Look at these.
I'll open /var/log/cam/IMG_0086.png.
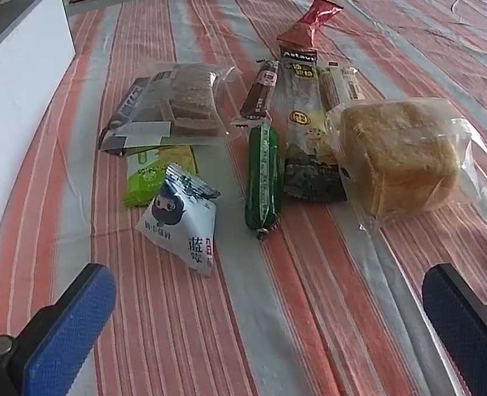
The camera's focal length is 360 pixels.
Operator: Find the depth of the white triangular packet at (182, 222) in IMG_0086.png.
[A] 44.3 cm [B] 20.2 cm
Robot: [B]
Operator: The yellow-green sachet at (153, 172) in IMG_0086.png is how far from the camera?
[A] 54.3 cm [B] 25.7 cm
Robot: [B]
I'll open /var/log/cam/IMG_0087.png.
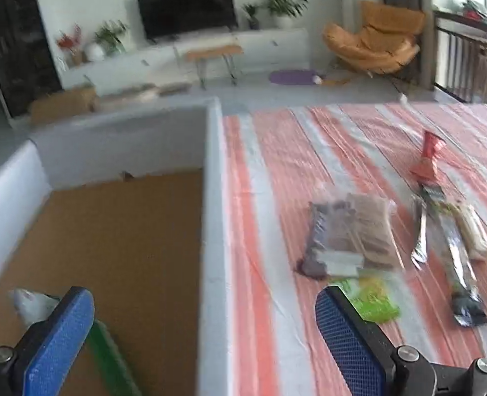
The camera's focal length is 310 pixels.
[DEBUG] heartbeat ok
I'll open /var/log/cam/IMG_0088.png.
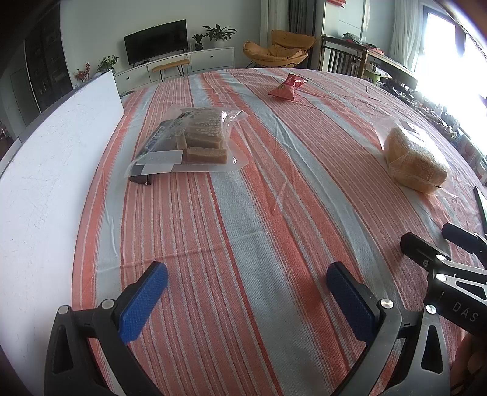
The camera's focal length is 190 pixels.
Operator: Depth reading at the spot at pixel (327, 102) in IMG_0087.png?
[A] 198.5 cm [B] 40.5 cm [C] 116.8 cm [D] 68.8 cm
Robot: [A]
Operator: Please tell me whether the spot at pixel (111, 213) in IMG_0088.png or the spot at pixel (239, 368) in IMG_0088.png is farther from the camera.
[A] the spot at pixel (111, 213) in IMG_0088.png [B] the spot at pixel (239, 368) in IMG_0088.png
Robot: [A]
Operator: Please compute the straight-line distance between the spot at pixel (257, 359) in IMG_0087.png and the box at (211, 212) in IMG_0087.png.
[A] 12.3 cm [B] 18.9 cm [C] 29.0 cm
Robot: [A]
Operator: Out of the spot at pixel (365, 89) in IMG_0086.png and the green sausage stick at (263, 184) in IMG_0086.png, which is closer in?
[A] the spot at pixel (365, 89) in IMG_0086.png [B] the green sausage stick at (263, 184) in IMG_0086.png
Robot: [B]
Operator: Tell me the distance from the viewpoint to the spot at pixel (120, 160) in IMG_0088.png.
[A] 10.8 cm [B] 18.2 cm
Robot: [B]
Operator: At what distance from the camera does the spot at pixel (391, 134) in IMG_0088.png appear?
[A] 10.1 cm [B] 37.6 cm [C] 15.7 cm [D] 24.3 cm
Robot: [C]
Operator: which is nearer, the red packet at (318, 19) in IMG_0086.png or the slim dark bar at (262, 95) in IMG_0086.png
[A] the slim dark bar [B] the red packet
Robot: [A]
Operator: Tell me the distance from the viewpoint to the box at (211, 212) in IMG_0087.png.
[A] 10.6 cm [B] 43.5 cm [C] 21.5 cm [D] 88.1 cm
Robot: [C]
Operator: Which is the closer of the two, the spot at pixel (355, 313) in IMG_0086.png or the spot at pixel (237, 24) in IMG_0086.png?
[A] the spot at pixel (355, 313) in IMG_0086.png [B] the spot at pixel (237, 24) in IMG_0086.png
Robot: [A]
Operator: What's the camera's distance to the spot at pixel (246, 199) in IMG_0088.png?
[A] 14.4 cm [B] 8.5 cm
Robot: [A]
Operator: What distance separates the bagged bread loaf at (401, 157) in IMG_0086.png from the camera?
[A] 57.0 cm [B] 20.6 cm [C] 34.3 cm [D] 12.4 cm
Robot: [B]
